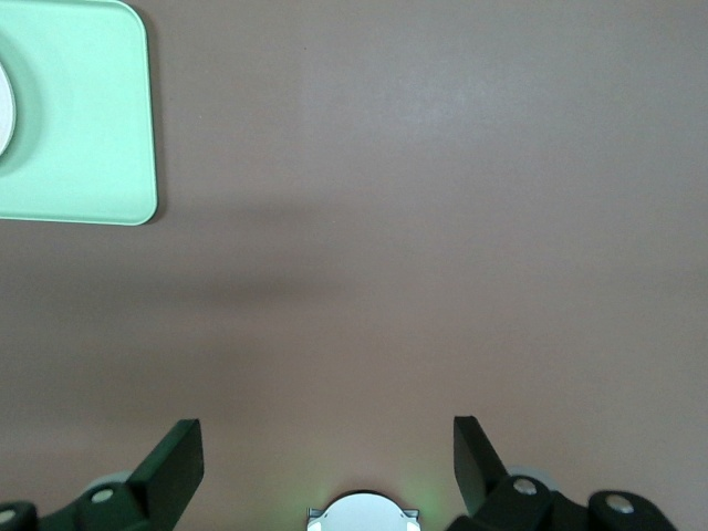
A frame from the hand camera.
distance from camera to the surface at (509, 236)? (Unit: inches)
approx. 23.0 inches
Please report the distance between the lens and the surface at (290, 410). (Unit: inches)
approx. 25.7 inches
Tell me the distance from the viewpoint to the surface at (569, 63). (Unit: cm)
approx. 52.4 centimeters
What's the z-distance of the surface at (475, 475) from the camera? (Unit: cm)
approx. 12.1 centimeters
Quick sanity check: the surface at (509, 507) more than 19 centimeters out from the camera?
no
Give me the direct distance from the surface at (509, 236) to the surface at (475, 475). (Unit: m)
approx. 0.505 meters
